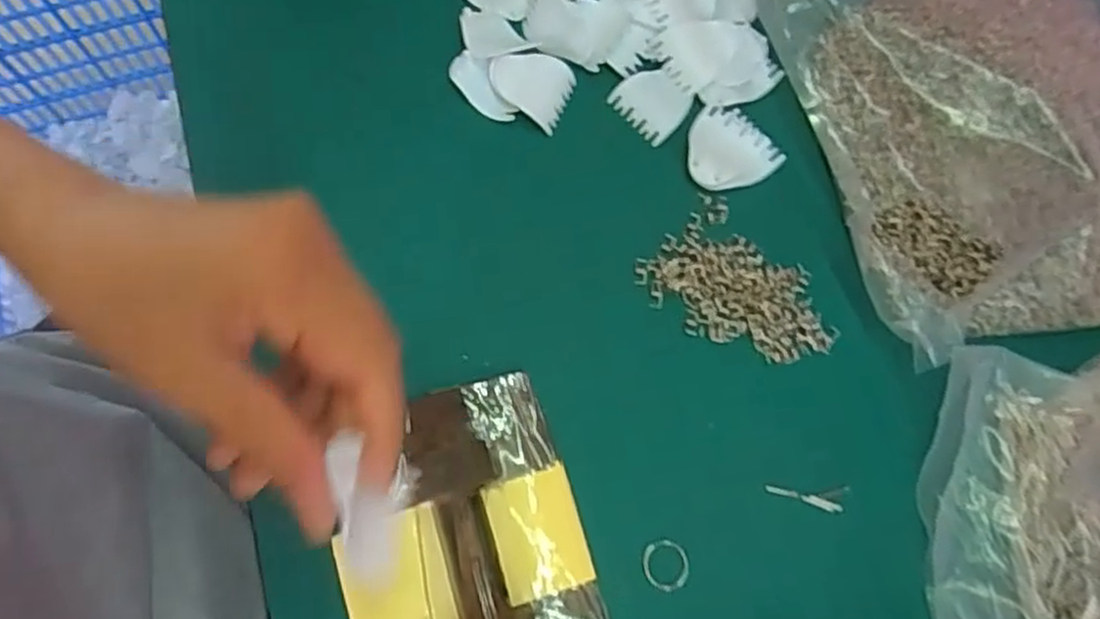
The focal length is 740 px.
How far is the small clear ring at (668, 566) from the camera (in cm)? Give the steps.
Edges: (665, 538), (665, 593)
Physical size ≈ 2.6 cm
Size in pixels = 593 − 538 = 55 px
Depth = focal length × physical size / size in pixels = 740 × 2.6 / 55 = 35.0 cm
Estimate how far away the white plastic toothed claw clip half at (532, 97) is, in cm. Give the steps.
Edges: (492, 58), (563, 111)
Physical size ≈ 5.0 cm
Size in pixels = √((563 − 492)² + (111 − 58)²) = 89 px
Depth = focal length × physical size / size in pixels = 740 × 5.0 / 89 = 41.6 cm
